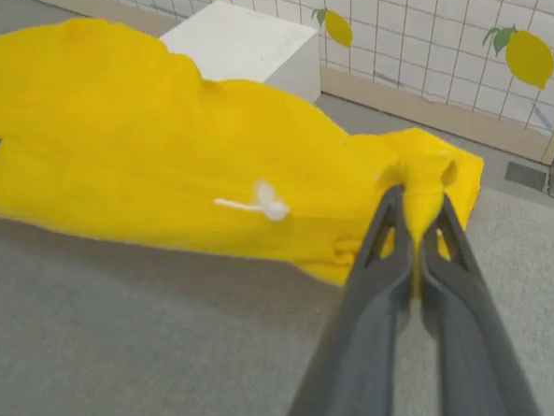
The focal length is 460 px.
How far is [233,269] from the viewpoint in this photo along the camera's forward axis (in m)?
0.262

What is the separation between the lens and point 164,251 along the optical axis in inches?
10.74

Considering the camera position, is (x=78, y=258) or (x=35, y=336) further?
(x=78, y=258)

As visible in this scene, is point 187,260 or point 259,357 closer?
point 259,357

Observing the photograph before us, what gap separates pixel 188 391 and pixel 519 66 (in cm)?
66.7

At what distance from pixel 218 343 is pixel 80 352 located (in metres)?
0.060

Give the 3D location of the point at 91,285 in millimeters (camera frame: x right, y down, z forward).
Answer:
(-89, 37, 264)

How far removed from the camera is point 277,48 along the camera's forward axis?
31.16 inches

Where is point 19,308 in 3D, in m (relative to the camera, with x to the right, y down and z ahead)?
(-0.119, 0.046, 0.260)

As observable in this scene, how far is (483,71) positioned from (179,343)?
2.157 feet

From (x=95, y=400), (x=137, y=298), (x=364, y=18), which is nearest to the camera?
(x=95, y=400)

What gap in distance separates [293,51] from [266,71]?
0.075 metres

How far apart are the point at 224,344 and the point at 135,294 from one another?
5.4 cm

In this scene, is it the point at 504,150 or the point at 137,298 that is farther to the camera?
the point at 504,150

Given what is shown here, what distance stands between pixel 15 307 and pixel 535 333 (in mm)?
256

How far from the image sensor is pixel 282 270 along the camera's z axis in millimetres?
259

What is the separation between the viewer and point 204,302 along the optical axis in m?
0.252

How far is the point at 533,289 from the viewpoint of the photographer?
0.239 metres

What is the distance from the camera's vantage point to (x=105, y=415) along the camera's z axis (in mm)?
223

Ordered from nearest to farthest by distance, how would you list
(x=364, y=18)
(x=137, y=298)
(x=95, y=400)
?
(x=95, y=400), (x=137, y=298), (x=364, y=18)

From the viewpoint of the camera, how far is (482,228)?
0.889 ft

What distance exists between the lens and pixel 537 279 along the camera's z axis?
0.241 meters

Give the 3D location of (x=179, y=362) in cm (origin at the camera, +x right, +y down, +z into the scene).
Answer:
(-4.1, 6.9, 23.3)
